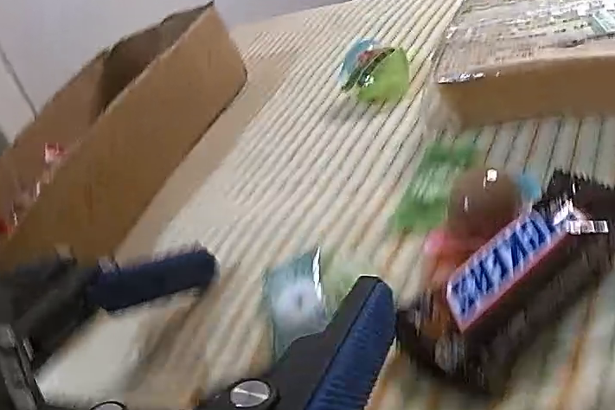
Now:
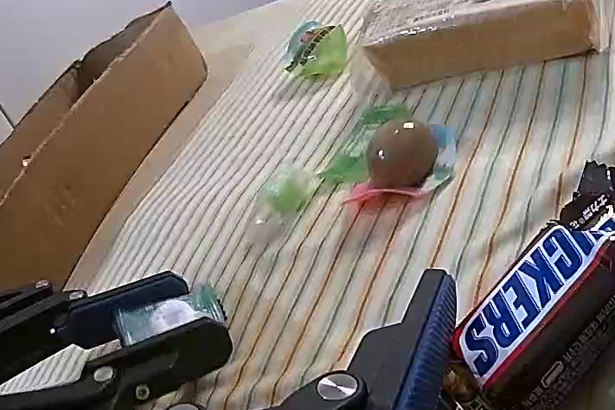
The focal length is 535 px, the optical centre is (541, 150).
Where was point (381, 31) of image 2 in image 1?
[458, 66]
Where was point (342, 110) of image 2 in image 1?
[406, 142]
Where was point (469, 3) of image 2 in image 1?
[554, 47]
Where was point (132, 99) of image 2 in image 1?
[171, 102]
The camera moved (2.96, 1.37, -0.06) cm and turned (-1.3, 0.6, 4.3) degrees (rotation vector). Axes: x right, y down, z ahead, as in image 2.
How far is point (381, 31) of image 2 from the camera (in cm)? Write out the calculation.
Match in image 1: (458, 66)
Lens distortion: too large to triangulate
Estimated depth: about 22.2 cm
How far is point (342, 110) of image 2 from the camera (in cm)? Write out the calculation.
Match in image 1: (406, 142)
Lens distortion: too large to triangulate
Estimated depth: about 23.9 cm
